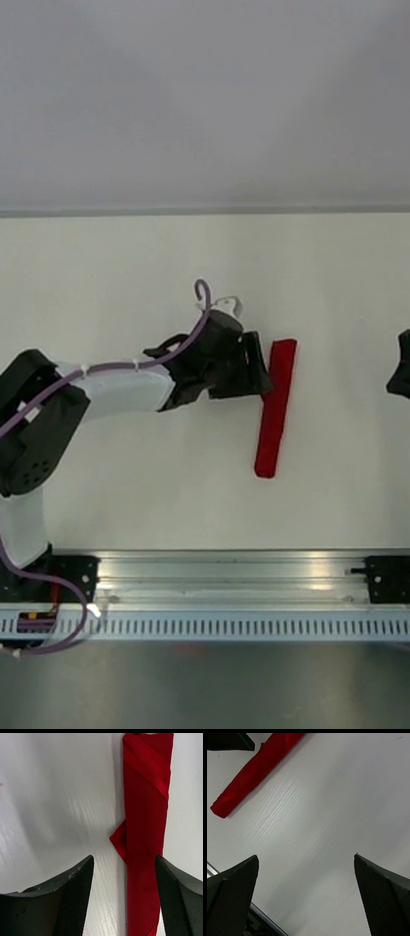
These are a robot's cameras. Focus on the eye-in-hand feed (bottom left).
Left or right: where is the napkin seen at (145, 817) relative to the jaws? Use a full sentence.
Relative to my fingers, the napkin seen at (145, 817) is on my right.
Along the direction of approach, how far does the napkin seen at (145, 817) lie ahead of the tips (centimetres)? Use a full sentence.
The forward distance from the fingertips along the gripper's pointing direction to the napkin seen at (145, 817) is 3.7 cm.
